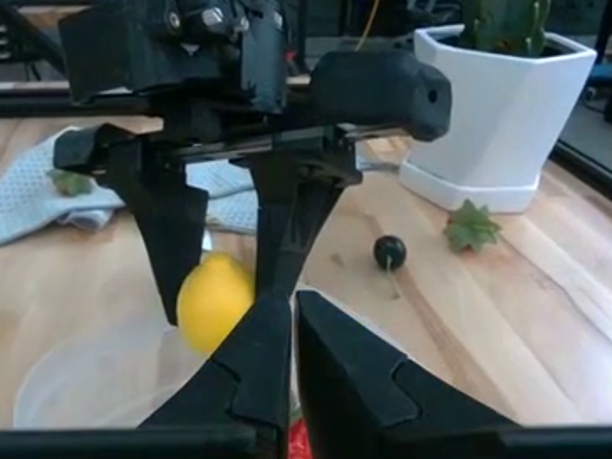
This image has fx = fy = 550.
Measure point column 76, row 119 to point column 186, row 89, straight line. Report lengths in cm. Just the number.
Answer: 51.5
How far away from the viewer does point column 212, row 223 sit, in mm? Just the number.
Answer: 450
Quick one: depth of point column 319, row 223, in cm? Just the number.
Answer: 24.6
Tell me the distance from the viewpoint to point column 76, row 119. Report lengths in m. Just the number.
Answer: 0.673
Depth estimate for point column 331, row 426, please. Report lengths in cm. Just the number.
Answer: 7.7
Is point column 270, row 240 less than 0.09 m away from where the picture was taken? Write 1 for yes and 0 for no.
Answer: 0
